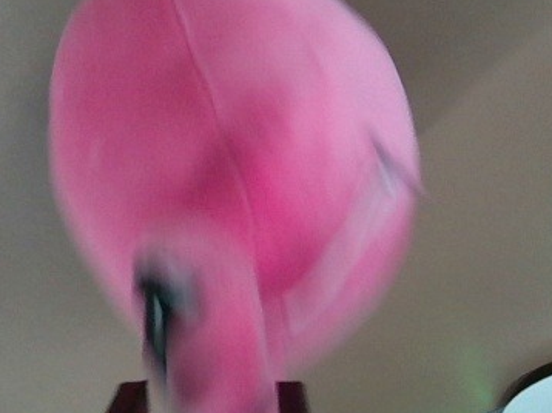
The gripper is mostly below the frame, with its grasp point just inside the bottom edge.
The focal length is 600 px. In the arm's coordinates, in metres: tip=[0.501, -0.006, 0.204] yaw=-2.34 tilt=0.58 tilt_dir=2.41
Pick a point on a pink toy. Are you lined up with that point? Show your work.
Pink toy: at (233, 154)
Going straight down, the gripper lands at: (211, 412)
Error right in the picture: about 0.008 m
Error up in the picture: about 0.033 m
Picture right, in the arm's axes = (cos(yaw), sin(yaw)) = (cos(-2.34), sin(-2.34)) = (-0.696, -0.718)
Picture up, in the arm's axes = (-sin(yaw), cos(yaw)) = (0.718, -0.696)
Move = error right * picture right + error up * picture up = 0.008 * (-0.696, -0.718) + 0.033 * (0.718, -0.696) = (0.018, -0.029) m
Target = tip + move = (0.501, -0.006) + (0.018, -0.029) = (0.519, -0.035) m
Length of the move = sqrt(0.018^2 + (-0.029)^2) = 0.034 m
Lined up (within 0.02 m)? 0.034 >= 0.02, so no
